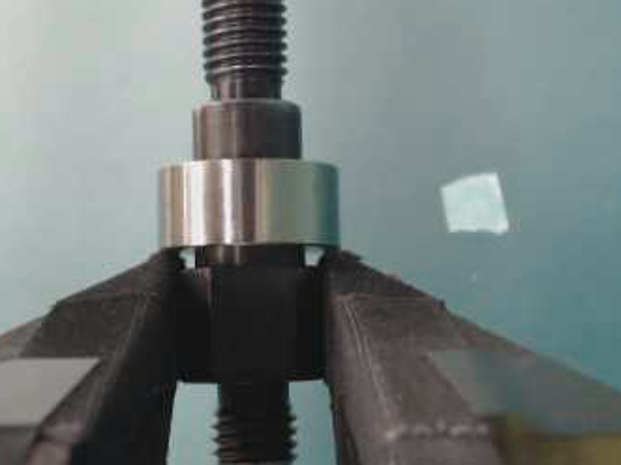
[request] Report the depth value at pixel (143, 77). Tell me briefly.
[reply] I'd estimate 246 mm.
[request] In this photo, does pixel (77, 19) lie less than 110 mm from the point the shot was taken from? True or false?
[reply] False
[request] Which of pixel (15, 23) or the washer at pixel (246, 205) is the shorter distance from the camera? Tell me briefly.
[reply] The washer at pixel (246, 205) is the nearer one.
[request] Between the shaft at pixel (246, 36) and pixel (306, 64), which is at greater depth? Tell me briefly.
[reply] Pixel (306, 64) is further away.
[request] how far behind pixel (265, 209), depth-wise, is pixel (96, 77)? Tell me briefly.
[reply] That's about 94 mm.
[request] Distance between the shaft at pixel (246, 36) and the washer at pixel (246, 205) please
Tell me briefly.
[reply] Around 22 mm, point to point.
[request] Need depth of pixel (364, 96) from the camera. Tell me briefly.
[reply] 237 mm.
